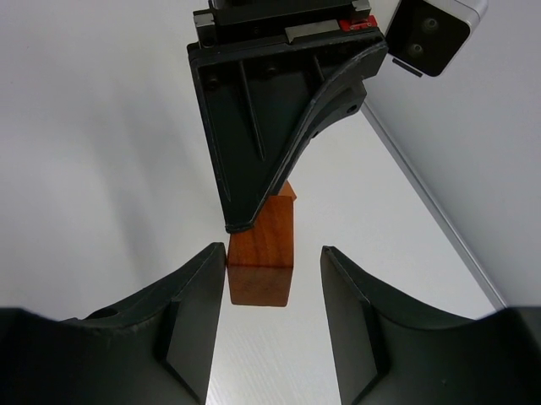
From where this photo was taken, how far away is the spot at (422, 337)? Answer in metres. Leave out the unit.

0.048

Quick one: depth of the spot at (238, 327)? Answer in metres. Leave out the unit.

0.408

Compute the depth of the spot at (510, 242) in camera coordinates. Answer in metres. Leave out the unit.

0.586

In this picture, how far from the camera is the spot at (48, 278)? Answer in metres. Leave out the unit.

0.359

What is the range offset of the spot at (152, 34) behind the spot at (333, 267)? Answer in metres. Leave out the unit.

0.448

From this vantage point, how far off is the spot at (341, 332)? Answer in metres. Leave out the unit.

0.105

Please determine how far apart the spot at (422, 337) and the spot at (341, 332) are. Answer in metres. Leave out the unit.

0.061

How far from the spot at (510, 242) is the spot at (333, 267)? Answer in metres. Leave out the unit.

0.615

